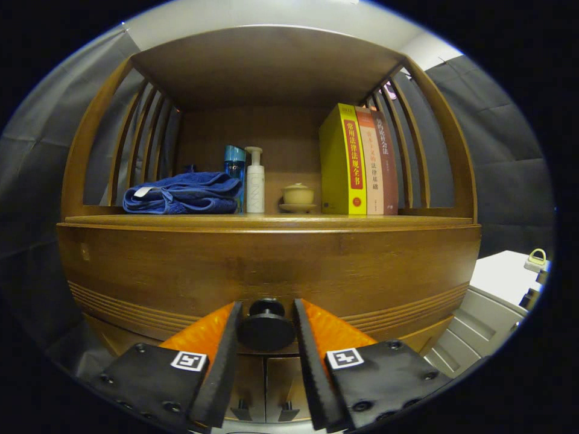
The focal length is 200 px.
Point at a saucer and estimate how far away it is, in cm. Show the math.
Pixel: (291, 207)
Edges: (281, 208), (313, 208)
Apparent size = 313 - 281 = 32 px
Physical size ≈ 7.2 cm
Depth = focal length × physical size / apparent size = 200 × 7.2 / 32 = 45.0 cm
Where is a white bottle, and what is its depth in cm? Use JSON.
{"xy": [256, 175], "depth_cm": 45.9}
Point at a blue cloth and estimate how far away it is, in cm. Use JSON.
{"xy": [189, 193], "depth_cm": 25.2}
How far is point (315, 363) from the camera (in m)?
0.07
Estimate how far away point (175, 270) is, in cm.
15.3
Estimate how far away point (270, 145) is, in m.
0.50
